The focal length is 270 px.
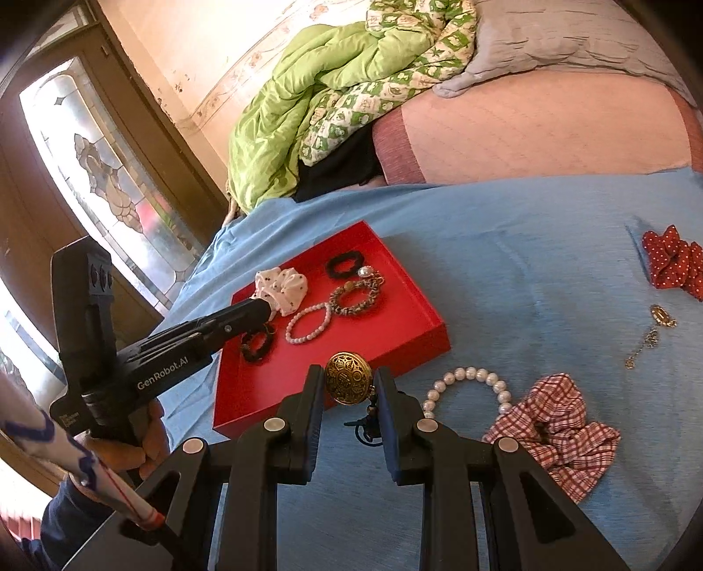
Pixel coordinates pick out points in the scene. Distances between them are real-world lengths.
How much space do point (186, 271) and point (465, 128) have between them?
3.678 ft

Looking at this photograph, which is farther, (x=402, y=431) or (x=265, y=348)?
(x=265, y=348)

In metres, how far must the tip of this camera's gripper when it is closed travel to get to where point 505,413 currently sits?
0.110

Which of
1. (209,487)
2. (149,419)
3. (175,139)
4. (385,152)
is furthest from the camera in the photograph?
(175,139)

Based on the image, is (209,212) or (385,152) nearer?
(385,152)

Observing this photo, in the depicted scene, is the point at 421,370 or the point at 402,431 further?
the point at 421,370

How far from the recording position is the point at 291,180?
65.7 cm

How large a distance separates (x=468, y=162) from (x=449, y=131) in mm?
66

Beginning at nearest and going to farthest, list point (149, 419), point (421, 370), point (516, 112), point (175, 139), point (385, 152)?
point (149, 419)
point (421, 370)
point (516, 112)
point (385, 152)
point (175, 139)

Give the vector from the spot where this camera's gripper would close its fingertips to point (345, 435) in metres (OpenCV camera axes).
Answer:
(-0.002, 0.072, 0.074)

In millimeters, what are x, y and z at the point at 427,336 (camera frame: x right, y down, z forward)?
(62, 25, 200)

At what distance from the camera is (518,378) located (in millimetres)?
166

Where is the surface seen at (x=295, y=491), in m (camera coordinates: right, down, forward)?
(-0.042, 0.154, 0.179)

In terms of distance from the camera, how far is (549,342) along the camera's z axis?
16.9 cm

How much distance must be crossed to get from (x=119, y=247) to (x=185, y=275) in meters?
0.330

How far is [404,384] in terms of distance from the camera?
21.5 centimetres

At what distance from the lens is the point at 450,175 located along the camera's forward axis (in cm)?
44.2

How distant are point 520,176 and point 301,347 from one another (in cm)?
45.6

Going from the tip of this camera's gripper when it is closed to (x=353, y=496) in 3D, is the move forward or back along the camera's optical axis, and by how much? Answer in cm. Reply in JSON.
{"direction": "forward", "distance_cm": 3.1}

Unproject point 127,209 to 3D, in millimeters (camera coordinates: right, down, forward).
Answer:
(-877, -375, 768)

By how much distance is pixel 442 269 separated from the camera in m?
0.288

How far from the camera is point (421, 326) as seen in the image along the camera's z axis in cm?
24.4

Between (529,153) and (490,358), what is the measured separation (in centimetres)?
39.0

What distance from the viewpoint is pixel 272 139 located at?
560mm

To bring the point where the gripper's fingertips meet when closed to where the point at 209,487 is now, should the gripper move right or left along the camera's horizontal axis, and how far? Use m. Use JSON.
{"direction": "left", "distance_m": 0.039}

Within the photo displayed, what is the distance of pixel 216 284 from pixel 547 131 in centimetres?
70.9

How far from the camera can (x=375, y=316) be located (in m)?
0.283
